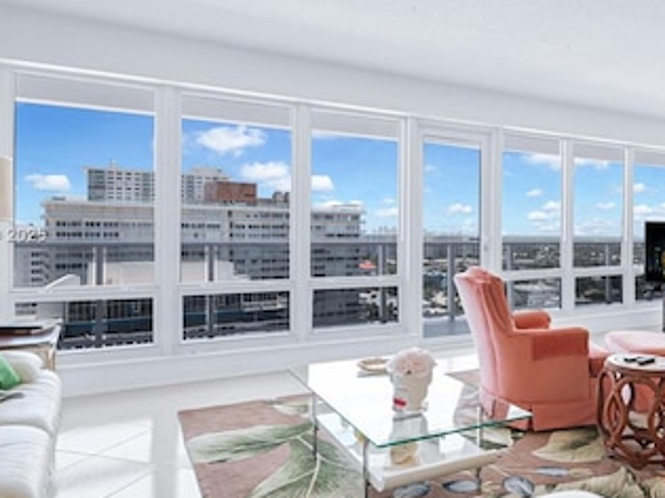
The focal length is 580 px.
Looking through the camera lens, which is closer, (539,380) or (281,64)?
(539,380)

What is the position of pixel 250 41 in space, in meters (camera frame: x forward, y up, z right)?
(4.60, 1.59, -0.58)

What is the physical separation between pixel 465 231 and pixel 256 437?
323 cm

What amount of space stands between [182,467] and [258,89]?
115 inches

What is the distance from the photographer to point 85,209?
468cm

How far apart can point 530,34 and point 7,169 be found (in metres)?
3.29

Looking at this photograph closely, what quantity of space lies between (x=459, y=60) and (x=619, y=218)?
11.1 ft

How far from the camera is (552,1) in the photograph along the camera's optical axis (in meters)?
3.34

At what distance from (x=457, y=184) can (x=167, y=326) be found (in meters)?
2.94

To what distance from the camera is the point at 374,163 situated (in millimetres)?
5451

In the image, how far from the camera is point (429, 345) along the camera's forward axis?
5568 mm

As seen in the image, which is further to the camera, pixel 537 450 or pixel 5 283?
pixel 5 283

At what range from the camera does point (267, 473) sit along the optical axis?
2.95 m

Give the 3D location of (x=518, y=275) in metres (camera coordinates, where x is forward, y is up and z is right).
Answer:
(6.06, -0.29, 2.04)

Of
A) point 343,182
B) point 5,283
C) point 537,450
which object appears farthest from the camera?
point 343,182

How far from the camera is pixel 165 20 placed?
428cm

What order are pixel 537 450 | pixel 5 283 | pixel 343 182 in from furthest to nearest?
1. pixel 343 182
2. pixel 5 283
3. pixel 537 450

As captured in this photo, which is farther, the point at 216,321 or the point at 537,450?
the point at 216,321

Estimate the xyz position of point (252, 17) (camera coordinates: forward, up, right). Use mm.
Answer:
(4069, 1561, -499)

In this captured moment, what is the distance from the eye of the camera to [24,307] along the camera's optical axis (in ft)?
15.2

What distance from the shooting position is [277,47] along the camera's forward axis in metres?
4.71

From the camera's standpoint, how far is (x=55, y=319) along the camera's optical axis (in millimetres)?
4647

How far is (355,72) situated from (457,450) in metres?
3.57
